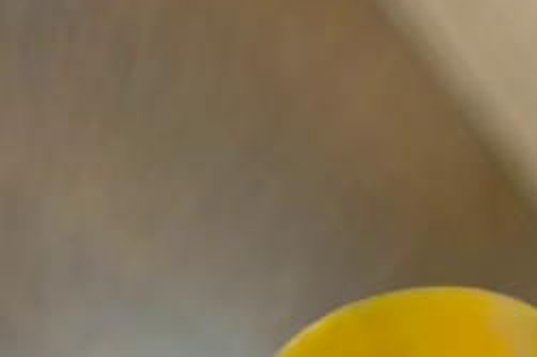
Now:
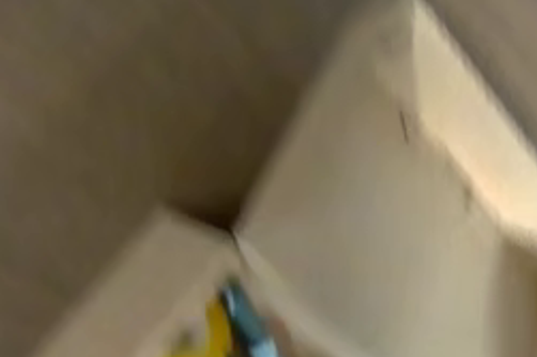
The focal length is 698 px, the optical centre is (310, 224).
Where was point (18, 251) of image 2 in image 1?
out of view
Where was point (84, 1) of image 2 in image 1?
out of view
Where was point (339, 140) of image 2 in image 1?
out of view
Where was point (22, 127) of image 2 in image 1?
out of view
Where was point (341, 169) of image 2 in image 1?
out of view
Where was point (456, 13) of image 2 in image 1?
out of view
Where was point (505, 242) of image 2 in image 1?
out of view
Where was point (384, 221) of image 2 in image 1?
out of view
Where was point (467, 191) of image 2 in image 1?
out of view
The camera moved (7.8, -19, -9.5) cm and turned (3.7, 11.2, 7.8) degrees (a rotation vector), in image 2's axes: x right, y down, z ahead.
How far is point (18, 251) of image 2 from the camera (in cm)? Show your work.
In image 1: out of view, so can't triangulate
Depth by eye ≈ 31.8 cm
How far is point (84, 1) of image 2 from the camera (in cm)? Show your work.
In image 1: out of view, so can't triangulate
Depth by eye ≈ 31.7 cm
